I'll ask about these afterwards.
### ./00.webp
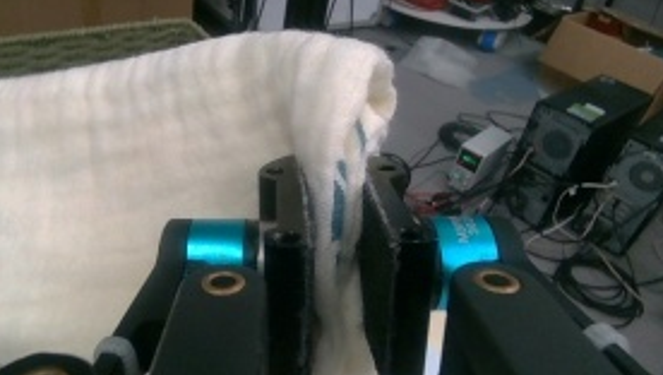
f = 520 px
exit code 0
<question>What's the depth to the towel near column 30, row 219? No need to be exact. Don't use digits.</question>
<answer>Sixteen centimetres.</answer>
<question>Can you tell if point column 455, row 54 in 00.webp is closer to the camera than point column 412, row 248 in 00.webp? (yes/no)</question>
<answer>No.</answer>
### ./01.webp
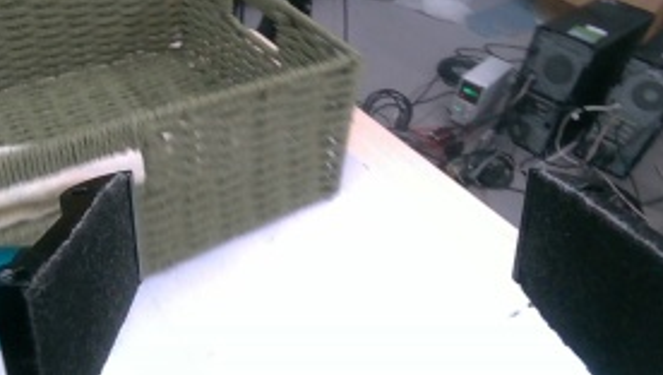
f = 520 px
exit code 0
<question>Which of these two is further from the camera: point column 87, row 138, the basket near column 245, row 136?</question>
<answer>The basket near column 245, row 136.</answer>
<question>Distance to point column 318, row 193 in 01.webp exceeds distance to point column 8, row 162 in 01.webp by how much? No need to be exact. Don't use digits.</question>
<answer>Seventeen centimetres.</answer>
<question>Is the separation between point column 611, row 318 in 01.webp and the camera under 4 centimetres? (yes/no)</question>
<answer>No.</answer>
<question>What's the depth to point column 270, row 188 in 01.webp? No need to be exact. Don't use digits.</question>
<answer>Thirty-six centimetres.</answer>
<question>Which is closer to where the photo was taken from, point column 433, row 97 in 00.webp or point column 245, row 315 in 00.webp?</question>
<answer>Point column 245, row 315 in 00.webp.</answer>
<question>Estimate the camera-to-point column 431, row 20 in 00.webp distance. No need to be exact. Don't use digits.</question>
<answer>Two hundred sixty-three centimetres.</answer>
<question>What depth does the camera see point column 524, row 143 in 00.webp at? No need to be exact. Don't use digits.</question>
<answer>One hundred fifty-six centimetres.</answer>
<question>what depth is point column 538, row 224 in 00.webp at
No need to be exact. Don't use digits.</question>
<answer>One hundred sixty-two centimetres.</answer>
